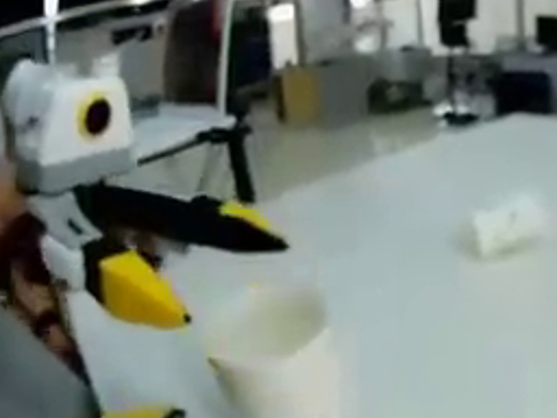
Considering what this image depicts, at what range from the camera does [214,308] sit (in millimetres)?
500

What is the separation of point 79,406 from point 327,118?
5382 millimetres

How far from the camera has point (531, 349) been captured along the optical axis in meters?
0.314

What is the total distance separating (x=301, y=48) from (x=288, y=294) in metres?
6.229

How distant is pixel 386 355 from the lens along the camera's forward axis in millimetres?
360

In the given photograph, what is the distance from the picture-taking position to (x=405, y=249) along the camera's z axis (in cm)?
53.4

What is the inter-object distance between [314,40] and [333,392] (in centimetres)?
649.4

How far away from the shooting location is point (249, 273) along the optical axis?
563 mm

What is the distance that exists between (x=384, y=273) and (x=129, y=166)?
0.303m

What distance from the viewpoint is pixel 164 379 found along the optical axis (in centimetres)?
39.3

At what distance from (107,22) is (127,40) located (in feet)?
1.323

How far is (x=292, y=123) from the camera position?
5755 millimetres

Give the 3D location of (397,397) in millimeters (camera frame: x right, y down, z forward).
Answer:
(80, 139, 312)

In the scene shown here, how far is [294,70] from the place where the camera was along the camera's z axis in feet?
17.981

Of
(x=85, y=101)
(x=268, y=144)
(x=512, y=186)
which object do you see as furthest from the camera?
(x=268, y=144)

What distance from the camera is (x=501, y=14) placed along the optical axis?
4940mm

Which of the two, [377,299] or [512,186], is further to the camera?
[512,186]

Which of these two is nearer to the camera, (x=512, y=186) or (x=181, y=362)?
(x=181, y=362)

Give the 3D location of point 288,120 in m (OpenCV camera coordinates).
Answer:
(0.097, -1.104, 5.804)

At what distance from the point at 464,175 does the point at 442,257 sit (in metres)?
0.317

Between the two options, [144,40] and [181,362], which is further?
[144,40]

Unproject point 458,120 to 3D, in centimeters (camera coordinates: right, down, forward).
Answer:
(197.6, -100.9, 482.0)

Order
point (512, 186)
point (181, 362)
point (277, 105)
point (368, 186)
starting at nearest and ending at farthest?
point (181, 362) < point (512, 186) < point (368, 186) < point (277, 105)
